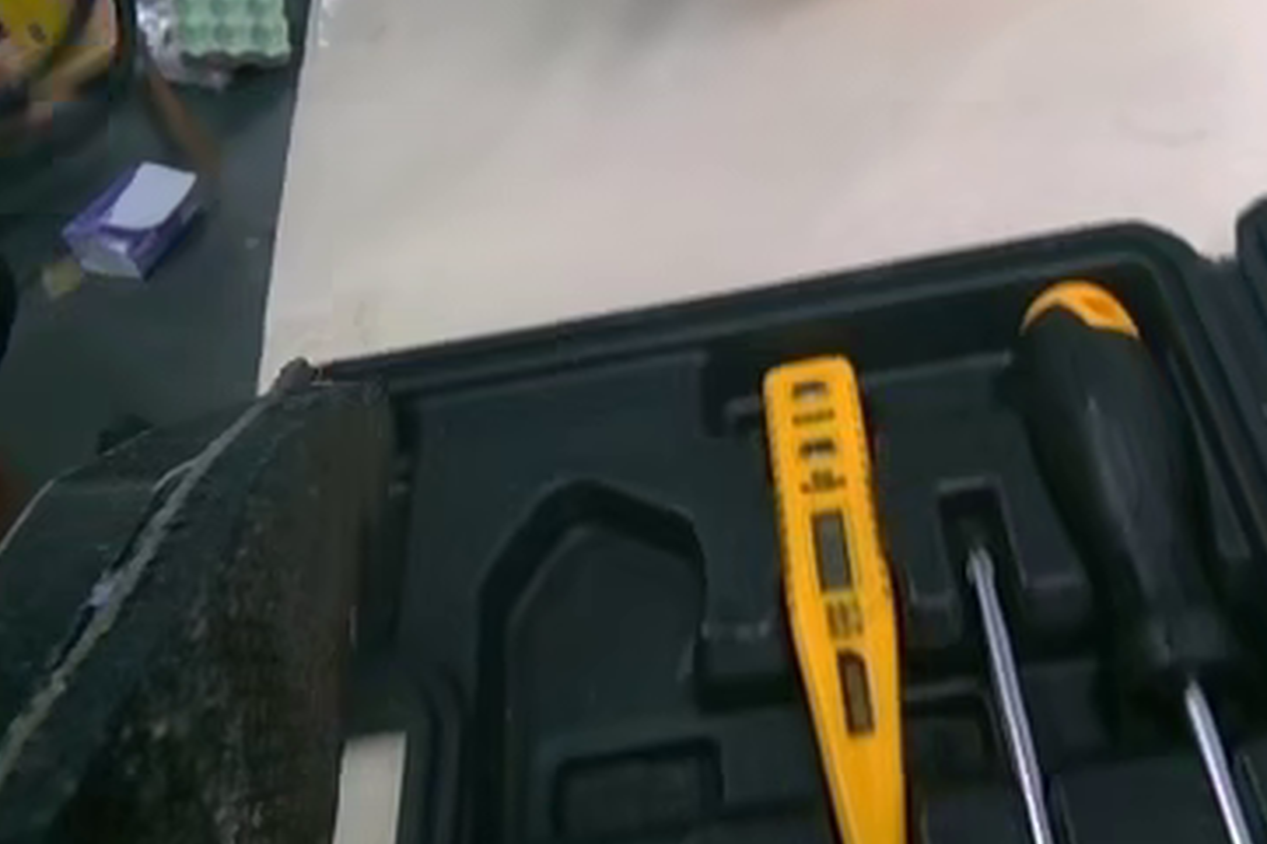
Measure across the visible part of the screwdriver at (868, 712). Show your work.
Physical size ≈ 1.4 cm
Edge pixels: (815, 721), (901, 708)
Apparent size = √((901 - 815)² + (721 - 708)²) = 87 px
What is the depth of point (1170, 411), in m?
0.246
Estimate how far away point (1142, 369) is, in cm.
25.1
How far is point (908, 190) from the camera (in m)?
0.330
